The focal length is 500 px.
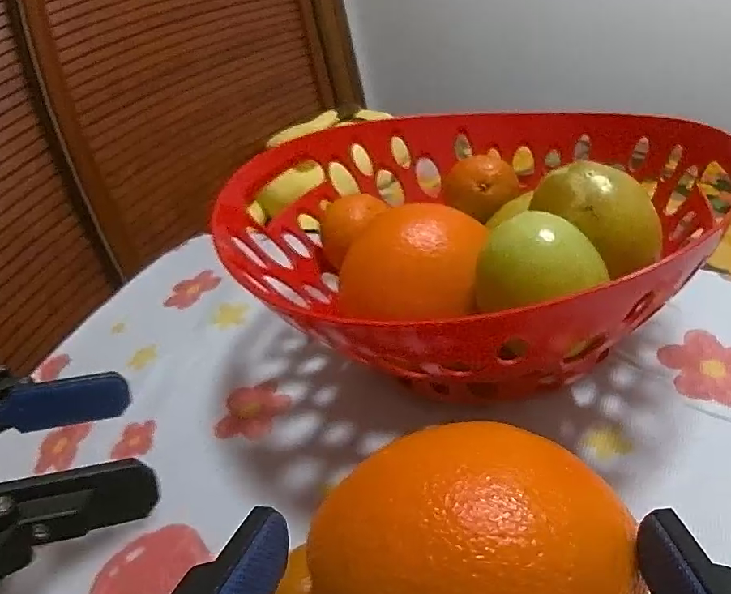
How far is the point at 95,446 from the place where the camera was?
274mm

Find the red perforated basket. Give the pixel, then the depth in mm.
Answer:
(476,359), 152 mm

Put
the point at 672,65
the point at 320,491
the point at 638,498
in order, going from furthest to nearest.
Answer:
the point at 672,65, the point at 320,491, the point at 638,498

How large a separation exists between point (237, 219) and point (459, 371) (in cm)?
13.6

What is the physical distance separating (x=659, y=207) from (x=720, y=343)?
79 millimetres

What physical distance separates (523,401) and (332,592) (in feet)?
0.450

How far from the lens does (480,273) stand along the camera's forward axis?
183 millimetres

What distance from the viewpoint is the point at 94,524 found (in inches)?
4.58

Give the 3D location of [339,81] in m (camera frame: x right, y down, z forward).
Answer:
(-0.090, -0.589, 1.280)

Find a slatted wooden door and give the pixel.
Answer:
[70, 43]

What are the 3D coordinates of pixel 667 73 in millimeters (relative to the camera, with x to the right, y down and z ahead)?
(1087, -921, 1533)

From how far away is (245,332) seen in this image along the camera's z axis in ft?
1.071

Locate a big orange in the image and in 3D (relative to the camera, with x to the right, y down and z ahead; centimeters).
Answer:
[476,561], at (2.2, 5.6, 9.3)

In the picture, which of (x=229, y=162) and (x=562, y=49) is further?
(x=562, y=49)

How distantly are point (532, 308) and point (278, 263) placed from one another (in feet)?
0.502

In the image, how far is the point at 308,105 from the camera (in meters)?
1.206

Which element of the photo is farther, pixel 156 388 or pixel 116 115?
pixel 116 115

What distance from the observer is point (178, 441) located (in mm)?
257

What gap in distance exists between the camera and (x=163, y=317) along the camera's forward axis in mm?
382

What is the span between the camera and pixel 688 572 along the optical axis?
0.068 meters
